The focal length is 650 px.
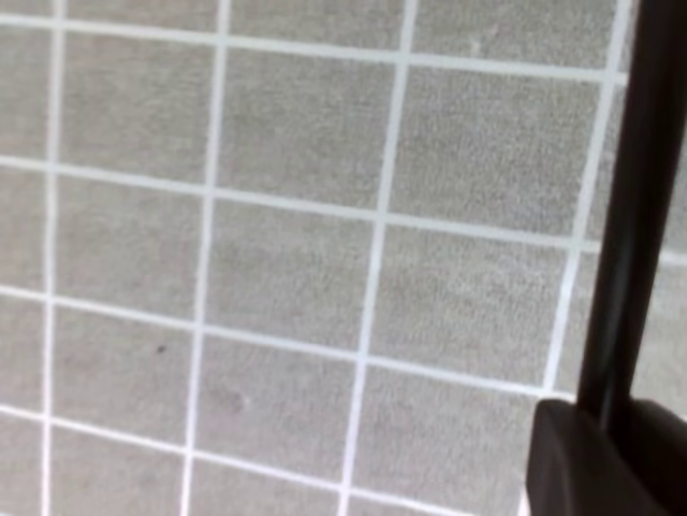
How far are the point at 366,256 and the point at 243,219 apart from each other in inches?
1.36

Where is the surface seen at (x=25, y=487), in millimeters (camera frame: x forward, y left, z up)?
(200, 93, -64)

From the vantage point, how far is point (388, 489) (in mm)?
175

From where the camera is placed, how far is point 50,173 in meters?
0.180

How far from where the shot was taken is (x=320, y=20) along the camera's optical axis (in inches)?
6.24

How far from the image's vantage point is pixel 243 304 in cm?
17.8

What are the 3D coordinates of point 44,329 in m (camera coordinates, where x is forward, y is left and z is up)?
(0.189, 0.083, -0.015)

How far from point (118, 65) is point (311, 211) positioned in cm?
6.3

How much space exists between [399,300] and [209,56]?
79 millimetres

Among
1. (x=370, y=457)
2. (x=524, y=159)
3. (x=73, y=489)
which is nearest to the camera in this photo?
(x=524, y=159)

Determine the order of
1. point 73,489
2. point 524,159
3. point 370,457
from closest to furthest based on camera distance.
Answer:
point 524,159 < point 370,457 < point 73,489

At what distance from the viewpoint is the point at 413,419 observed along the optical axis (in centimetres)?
17.0

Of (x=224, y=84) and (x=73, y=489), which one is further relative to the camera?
(x=73, y=489)

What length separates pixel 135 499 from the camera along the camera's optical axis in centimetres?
19.2

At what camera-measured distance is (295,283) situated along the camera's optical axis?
17.4 centimetres

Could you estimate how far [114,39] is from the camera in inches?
6.69

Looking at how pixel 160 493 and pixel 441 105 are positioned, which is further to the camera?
pixel 160 493

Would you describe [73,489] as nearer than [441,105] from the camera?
No

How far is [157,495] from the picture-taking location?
19.1 centimetres

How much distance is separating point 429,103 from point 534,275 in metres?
0.048

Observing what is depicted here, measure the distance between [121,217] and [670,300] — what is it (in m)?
0.140

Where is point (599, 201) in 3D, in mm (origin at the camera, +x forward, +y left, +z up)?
(152, -62, 18)

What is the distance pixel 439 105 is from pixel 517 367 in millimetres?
67
